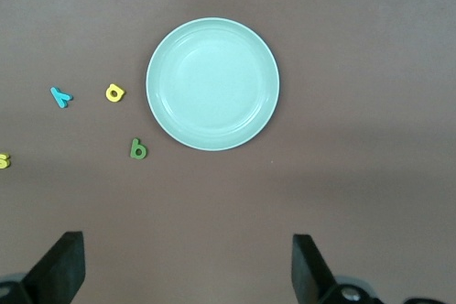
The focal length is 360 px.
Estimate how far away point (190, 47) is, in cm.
53.7
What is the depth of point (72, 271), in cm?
13.8
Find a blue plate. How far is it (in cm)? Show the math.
Pixel: (213, 77)
Endpoints: (212, 17), (212, 150)
Span in the image = 150 − 17 = 133 px
Actual span ≈ 20.0 cm
Distance from the camera = focal length × actual span ÷ span in the image = 360 × 20.0 ÷ 133 = 54.1 cm
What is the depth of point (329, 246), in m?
0.593
